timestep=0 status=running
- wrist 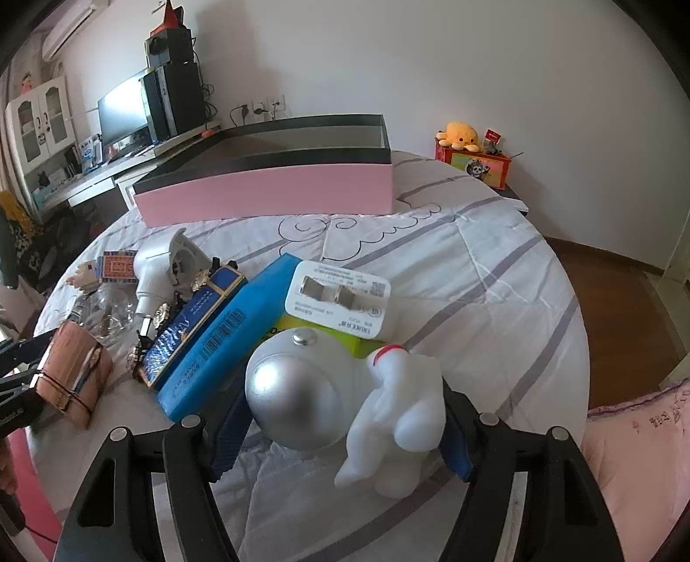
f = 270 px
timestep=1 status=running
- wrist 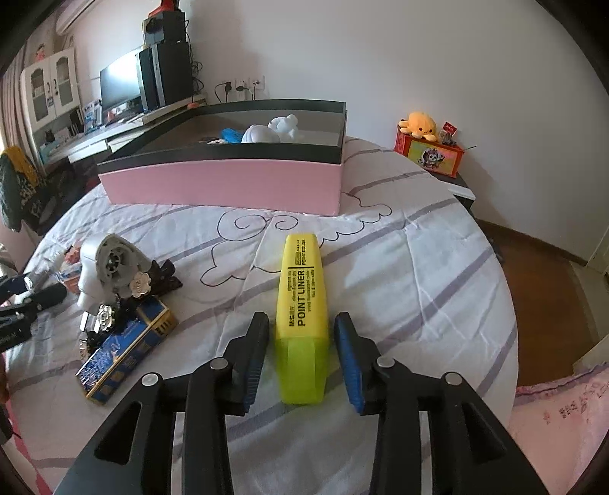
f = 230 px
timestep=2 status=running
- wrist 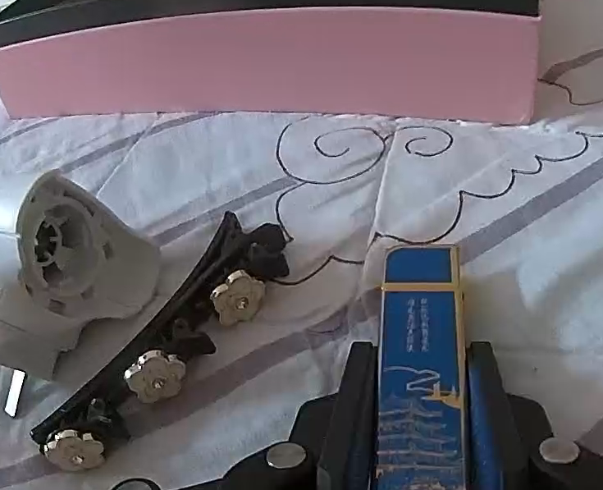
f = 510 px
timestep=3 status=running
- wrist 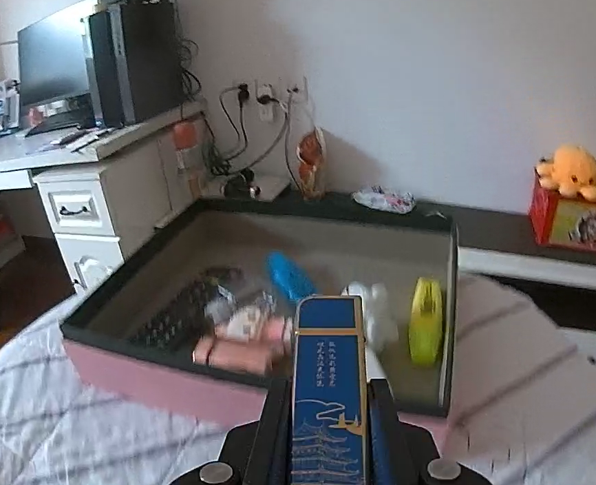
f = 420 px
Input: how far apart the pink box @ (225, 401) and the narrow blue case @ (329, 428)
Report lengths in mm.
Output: 170 mm.
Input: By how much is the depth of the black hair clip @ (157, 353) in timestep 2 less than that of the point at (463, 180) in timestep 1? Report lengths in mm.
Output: 804 mm.
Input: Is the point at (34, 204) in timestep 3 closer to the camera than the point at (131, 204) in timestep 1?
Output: No.
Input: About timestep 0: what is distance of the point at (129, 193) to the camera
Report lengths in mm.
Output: 841 mm.
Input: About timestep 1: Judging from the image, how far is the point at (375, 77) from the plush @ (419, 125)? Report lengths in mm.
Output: 339 mm.
